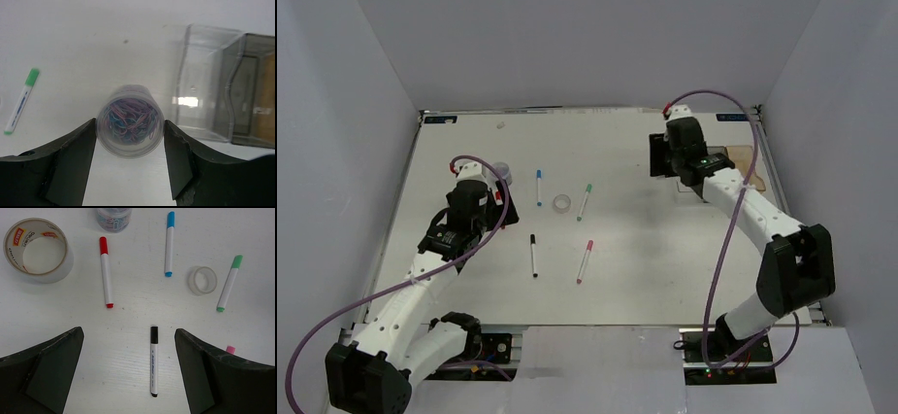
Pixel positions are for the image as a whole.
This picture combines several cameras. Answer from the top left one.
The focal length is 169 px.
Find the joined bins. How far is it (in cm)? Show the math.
Pixel: (223, 82)
Endpoints: (221, 141), (235, 29)
Size in pixels = sqrt((235 - 221)^2 + (141 - 29)^2) = 113 px
True size: about 20.4 cm
Depth = focal length * true size / size in pixels = 169 * 20.4 / 113 = 30.5 cm
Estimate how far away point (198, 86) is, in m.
0.301
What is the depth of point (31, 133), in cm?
29.5
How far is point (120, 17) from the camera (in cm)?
29.5
